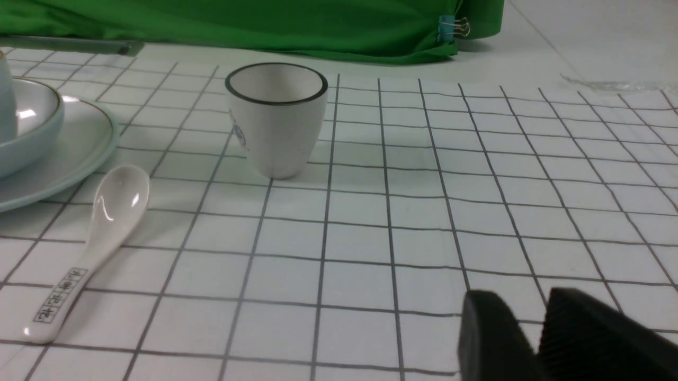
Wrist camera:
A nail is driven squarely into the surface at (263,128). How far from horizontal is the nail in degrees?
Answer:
~13 deg
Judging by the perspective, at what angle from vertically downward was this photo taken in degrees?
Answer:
~54 deg
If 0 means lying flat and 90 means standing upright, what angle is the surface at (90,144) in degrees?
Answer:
~17 deg
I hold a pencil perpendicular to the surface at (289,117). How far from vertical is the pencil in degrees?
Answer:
~83 deg
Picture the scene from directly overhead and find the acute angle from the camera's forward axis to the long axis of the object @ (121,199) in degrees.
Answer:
~3 deg
